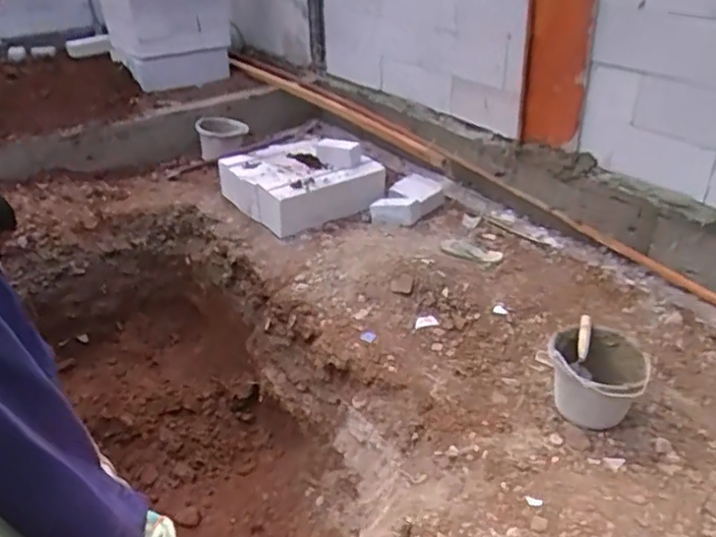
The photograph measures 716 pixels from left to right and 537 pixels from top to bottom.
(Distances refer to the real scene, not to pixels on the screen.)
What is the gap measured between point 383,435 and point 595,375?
0.627 metres

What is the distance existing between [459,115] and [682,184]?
32.96 inches

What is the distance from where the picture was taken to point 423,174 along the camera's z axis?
2565 mm

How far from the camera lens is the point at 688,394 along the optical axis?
6.249 ft

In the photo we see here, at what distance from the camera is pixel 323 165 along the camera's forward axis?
2453 millimetres

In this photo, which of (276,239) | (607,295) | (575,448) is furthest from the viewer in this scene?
(276,239)

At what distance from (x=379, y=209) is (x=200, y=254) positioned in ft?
2.518

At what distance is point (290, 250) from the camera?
2364 mm

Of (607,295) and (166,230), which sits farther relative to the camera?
(166,230)

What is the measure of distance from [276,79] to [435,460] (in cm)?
189.8

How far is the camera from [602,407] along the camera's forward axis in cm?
178.0

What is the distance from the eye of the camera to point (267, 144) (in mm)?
2725

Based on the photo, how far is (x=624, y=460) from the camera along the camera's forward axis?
1.628m

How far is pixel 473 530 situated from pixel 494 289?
3.009 ft

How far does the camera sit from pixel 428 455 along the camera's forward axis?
1696 millimetres

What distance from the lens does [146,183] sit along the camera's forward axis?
105.29 inches

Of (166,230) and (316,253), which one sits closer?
(316,253)

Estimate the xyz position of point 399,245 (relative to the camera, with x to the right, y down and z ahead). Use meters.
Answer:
(0.155, -0.086, 2.323)

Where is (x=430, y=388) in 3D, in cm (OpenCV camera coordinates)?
(21.4, 35.7, 185.0)

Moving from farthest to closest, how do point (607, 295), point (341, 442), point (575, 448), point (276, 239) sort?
point (276, 239) > point (607, 295) > point (341, 442) > point (575, 448)

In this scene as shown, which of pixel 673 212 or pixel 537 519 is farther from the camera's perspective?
pixel 673 212

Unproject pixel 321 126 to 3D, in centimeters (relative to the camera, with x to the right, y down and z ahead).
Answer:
(-16.1, -62.0, 272.7)

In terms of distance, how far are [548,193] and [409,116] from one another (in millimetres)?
624
